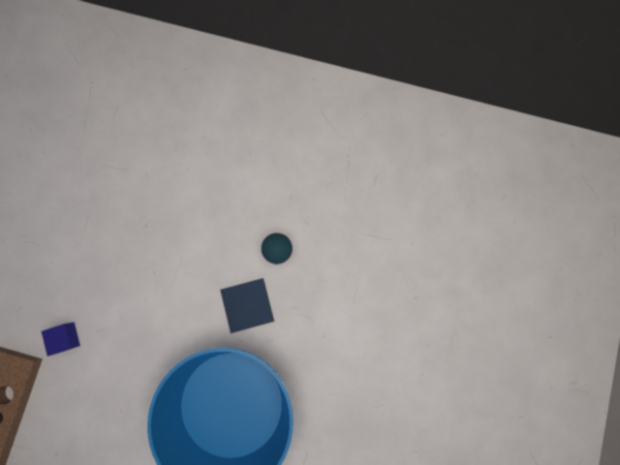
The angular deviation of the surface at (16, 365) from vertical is 90 deg.
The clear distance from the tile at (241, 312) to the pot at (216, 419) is 21 millimetres.
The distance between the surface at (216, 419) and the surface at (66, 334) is 226 millimetres.
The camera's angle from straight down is 7 deg.
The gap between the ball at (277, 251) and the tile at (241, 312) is 26 millimetres.
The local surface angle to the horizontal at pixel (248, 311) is 0 deg.
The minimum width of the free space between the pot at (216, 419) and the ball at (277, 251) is 117 millimetres.
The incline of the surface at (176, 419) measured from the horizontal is 77 deg.
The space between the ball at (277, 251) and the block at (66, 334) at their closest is 274 millimetres.
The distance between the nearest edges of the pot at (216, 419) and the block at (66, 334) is 142 millimetres.
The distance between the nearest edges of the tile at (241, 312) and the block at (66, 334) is 201 millimetres.
